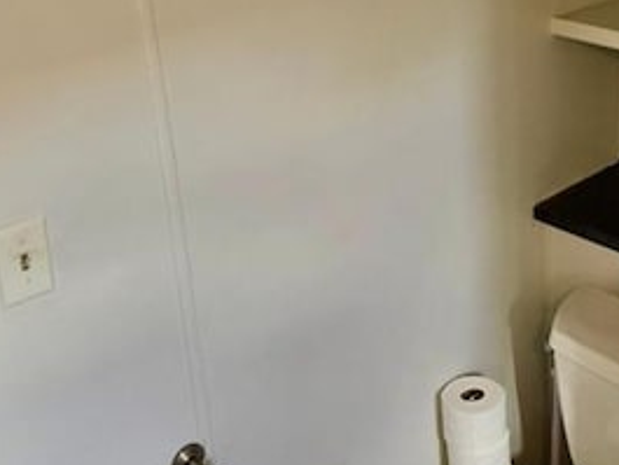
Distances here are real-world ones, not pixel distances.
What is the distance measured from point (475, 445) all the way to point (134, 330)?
777 millimetres

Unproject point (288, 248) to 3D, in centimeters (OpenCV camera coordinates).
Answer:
(-3, 2, 158)

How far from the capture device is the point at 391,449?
1.92m

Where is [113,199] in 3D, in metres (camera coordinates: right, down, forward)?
(-0.26, -0.05, 1.36)

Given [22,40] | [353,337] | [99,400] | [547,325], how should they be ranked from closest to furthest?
1. [22,40]
2. [99,400]
3. [353,337]
4. [547,325]

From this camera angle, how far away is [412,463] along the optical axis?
1.99 meters

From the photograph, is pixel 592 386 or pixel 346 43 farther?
pixel 592 386

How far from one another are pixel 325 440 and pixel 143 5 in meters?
0.87

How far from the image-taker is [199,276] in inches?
59.0

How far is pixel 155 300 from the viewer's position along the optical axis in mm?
1460

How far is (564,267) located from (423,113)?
22.4 inches

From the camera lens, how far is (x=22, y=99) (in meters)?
1.23

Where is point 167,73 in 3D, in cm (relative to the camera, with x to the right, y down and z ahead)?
(-19, -22, 134)

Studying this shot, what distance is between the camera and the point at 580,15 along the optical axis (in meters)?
1.77

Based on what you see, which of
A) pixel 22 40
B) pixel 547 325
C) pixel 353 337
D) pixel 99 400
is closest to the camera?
pixel 22 40

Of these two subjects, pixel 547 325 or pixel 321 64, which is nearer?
pixel 321 64

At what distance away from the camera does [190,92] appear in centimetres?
138

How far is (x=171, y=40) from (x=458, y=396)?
3.12 ft

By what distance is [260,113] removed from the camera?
4.79 feet

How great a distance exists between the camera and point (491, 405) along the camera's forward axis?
1.90 metres

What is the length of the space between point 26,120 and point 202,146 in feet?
0.87

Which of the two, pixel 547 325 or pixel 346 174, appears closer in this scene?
pixel 346 174

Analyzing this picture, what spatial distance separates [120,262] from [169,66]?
28 cm
